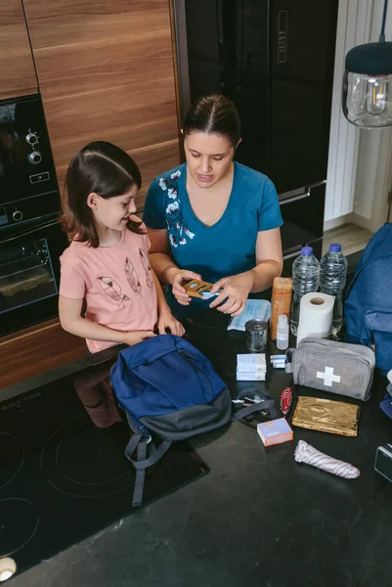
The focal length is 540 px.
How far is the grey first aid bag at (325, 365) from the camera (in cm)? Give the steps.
Edge pixels: (286, 355), (374, 372)
Real span: about 20.4 cm
Apparent span = sqrt((374 - 286)^2 + (372 - 355)^2) = 90 px
Distance from the camera = focal length * real span / apparent span = 540 * 20.4 / 90 = 122.4 cm
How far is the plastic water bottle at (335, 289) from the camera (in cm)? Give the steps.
Edge pixels: (338, 243), (332, 337)
Real span: about 27.2 cm
Apparent span = sqrt((338 - 332)^2 + (337 - 243)^2) = 94 px
Distance from the camera = focal length * real span / apparent span = 540 * 27.2 / 94 = 156.3 cm
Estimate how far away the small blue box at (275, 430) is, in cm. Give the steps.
Edge pixels: (259, 436), (291, 428)
Real span: about 7.1 cm
Apparent span = sqrt((291 - 259)^2 + (436 - 428)^2) = 33 px
Distance from the camera = focal length * real span / apparent span = 540 * 7.1 / 33 = 116.2 cm
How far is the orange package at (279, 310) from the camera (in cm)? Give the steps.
Edge pixels: (279, 276), (274, 340)
Real span: about 16.8 cm
Apparent span = sqrt((279 - 274)^2 + (340 - 276)^2) = 64 px
Distance from the camera = focal length * real span / apparent span = 540 * 16.8 / 64 = 141.8 cm
